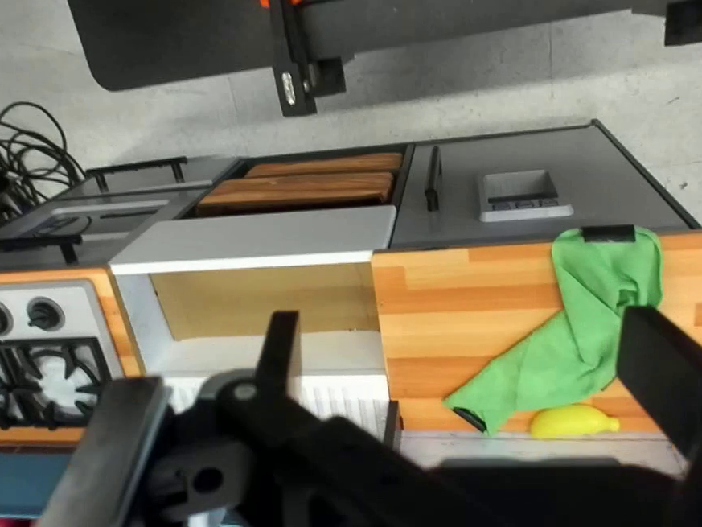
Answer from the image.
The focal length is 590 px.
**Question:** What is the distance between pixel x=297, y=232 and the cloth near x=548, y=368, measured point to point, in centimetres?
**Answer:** 35.4 cm

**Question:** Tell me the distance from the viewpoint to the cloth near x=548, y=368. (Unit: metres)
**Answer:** 0.644 m

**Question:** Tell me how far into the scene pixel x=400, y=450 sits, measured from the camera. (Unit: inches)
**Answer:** 28.7 in

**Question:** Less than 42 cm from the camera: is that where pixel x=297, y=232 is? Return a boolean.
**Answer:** False

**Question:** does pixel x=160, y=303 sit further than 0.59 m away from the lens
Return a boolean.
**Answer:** True

